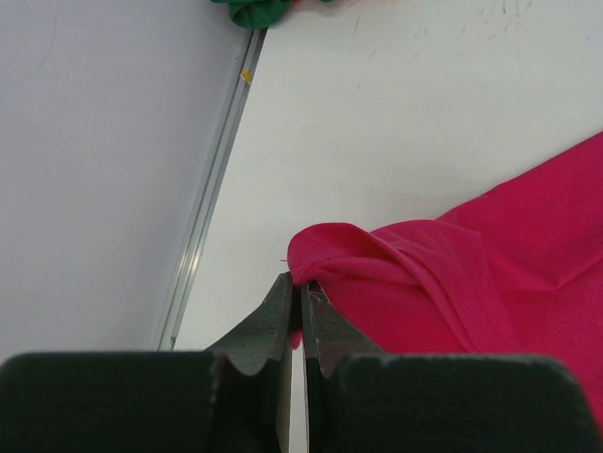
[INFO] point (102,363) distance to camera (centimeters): 3.2
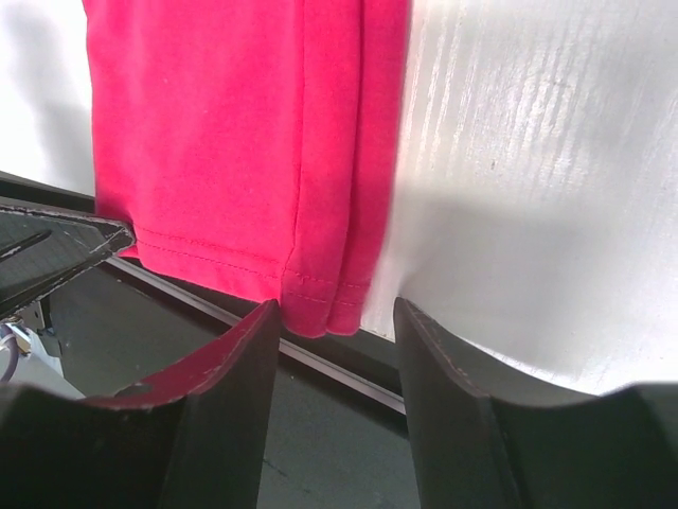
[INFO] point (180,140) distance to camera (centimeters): 17.7
